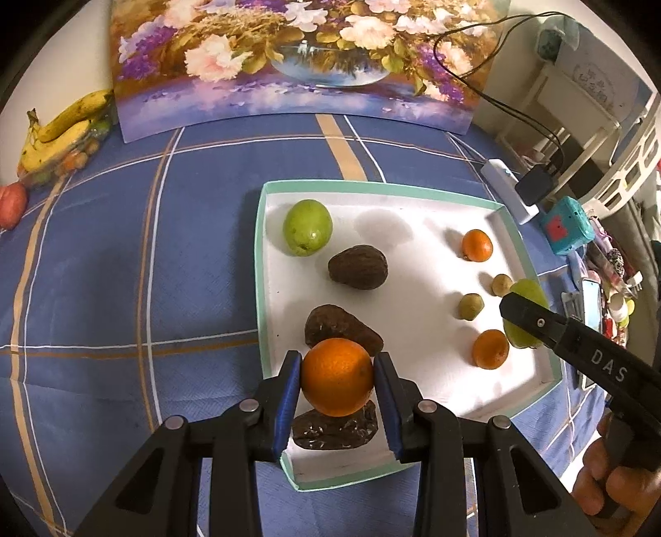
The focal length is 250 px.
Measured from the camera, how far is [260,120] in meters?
0.275

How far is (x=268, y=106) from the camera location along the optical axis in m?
0.274

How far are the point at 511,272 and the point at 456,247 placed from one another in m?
0.089

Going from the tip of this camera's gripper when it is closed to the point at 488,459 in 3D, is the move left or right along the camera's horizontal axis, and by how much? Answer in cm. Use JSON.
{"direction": "right", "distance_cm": 4.6}

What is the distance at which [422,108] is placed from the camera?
322 mm

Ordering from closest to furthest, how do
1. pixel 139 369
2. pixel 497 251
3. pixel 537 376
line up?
pixel 139 369 → pixel 537 376 → pixel 497 251

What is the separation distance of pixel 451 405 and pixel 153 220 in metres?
0.316

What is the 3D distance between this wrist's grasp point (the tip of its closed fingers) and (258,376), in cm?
7.0

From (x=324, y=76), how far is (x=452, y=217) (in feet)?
0.840

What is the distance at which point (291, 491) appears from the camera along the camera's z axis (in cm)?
13.8

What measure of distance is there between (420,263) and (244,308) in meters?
0.160

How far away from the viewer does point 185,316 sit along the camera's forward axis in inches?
6.72

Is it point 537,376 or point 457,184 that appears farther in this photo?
point 457,184

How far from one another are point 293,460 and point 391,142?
0.374 m

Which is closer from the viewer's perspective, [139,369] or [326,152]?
[139,369]

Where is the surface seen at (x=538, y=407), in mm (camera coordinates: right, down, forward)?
(234, 134, 197)

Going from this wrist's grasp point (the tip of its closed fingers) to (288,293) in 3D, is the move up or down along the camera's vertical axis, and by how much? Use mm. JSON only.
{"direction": "up", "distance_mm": 32}

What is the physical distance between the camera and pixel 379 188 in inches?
8.81

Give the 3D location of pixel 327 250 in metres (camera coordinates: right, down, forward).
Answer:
(-0.005, -0.034, 0.212)

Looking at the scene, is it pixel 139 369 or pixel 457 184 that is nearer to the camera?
pixel 139 369

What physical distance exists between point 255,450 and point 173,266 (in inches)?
6.97

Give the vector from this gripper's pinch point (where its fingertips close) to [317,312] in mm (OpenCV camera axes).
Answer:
(-10, -21, 34)

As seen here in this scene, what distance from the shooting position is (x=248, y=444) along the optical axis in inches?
2.39

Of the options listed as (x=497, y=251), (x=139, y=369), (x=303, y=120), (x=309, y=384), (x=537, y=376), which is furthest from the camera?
(x=303, y=120)

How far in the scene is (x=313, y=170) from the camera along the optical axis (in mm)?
244

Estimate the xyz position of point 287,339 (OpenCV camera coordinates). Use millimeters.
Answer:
(-33, 35, 178)

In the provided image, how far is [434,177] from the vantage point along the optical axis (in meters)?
0.291
